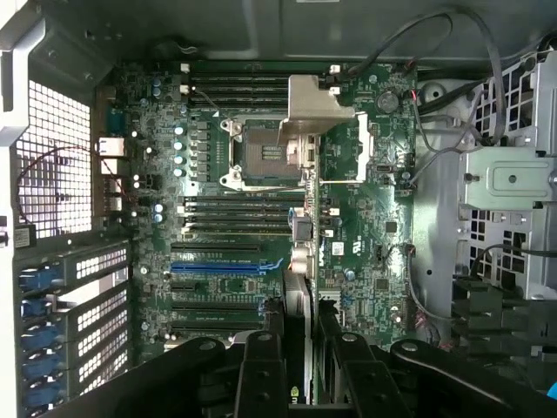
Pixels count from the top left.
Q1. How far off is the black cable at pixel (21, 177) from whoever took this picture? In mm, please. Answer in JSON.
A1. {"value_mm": 220}

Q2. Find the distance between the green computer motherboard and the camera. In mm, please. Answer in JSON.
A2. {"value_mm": 346}

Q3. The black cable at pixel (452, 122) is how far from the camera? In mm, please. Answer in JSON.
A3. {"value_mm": 352}

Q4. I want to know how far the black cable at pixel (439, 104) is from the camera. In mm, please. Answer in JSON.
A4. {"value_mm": 348}

